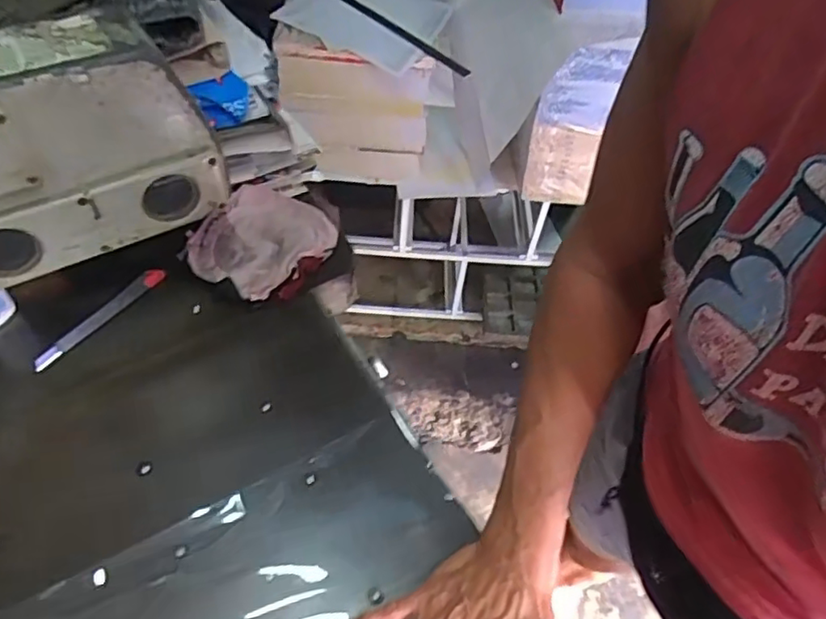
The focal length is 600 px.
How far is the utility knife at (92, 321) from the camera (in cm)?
61.3
